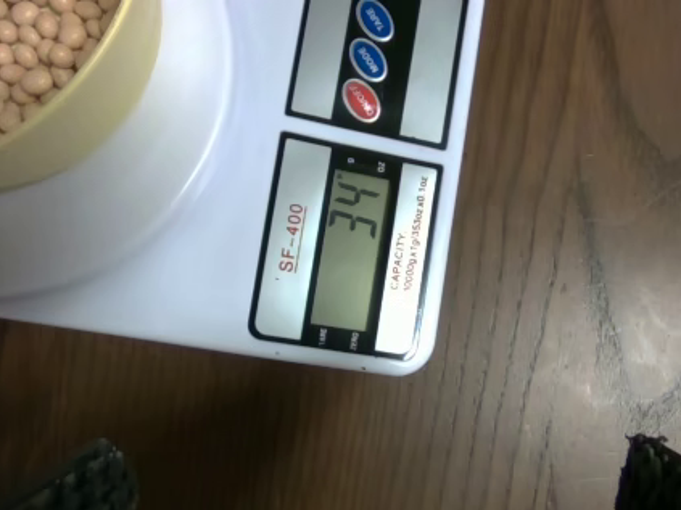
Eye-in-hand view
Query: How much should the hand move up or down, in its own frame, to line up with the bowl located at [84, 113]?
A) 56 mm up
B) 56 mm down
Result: A
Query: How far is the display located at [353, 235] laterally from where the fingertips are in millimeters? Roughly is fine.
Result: 8 mm left
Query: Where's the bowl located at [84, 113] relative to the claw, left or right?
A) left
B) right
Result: A
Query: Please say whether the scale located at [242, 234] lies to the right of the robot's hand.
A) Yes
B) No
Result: B
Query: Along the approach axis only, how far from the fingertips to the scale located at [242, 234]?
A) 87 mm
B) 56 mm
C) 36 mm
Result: A
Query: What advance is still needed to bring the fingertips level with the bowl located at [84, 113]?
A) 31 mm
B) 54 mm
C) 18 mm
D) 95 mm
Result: B
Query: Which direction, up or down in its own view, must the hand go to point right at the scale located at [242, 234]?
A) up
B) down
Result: A
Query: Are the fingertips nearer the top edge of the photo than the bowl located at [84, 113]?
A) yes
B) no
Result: B
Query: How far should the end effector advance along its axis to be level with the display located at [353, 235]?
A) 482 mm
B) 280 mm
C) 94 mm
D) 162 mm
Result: C
